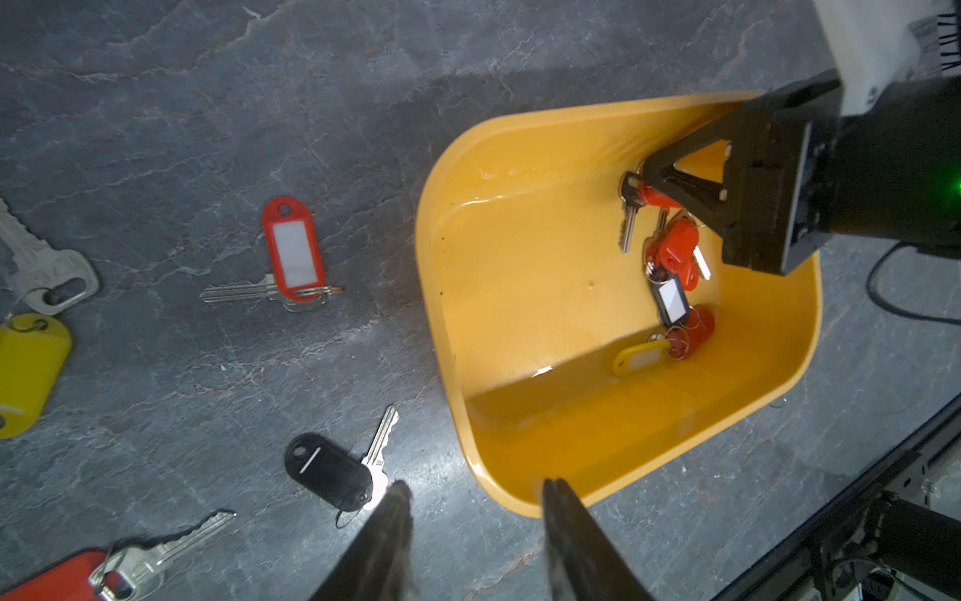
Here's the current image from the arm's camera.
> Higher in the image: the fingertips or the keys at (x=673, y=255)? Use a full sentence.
In the image, the keys at (x=673, y=255) appears higher than the fingertips.
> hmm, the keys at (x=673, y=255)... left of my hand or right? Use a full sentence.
Horizontally, the keys at (x=673, y=255) is offset from the gripper to the right.
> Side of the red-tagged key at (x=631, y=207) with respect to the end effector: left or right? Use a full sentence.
To bring the tool in line with the red-tagged key at (x=631, y=207), nudge it right.
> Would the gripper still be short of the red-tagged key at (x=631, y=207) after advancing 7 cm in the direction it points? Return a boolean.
true
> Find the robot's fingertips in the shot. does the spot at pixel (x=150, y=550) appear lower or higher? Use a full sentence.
The spot at pixel (x=150, y=550) is lower in the shot.
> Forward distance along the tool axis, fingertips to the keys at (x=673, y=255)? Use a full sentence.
In the pointing direction, the distance still to close between the jaws and the keys at (x=673, y=255) is 163 mm.
